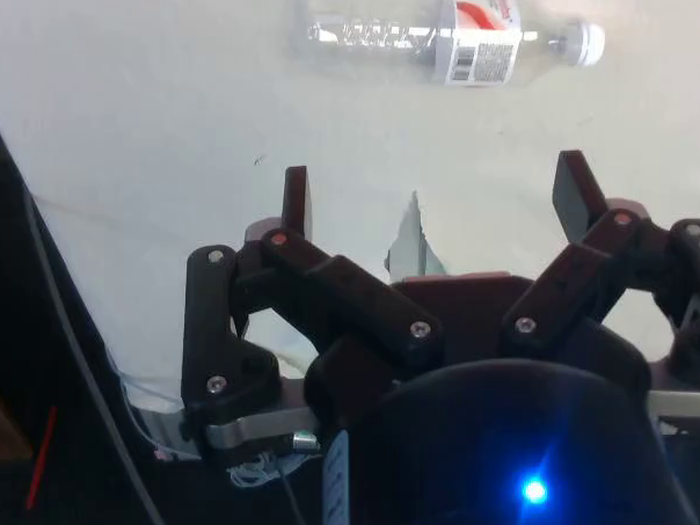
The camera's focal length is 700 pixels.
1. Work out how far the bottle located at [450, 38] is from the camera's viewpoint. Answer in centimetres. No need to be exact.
Approx. 52cm
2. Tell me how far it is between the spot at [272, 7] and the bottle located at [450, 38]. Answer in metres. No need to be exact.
Approx. 0.14m
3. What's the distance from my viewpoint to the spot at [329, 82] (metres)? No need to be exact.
Approx. 0.60m
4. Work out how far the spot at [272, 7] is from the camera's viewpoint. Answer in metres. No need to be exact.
Approx. 0.55m
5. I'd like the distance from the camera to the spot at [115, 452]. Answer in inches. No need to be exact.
Approx. 45in
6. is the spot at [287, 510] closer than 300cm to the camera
Yes
